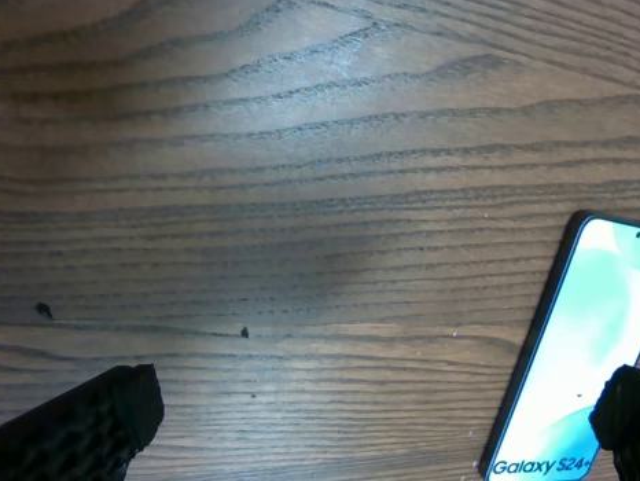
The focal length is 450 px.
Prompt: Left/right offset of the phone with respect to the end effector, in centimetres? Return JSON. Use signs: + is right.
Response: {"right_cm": 13}

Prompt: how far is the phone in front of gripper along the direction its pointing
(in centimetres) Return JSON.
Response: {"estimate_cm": 12}

